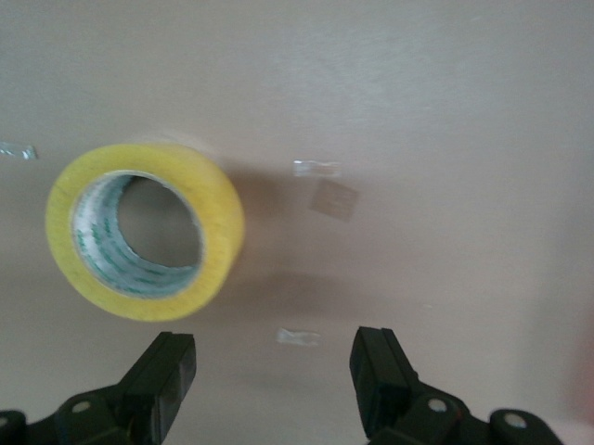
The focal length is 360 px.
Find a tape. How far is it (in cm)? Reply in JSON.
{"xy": [135, 287], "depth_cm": 22.5}
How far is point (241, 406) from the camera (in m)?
0.292
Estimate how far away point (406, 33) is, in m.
0.222
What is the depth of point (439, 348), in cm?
27.5
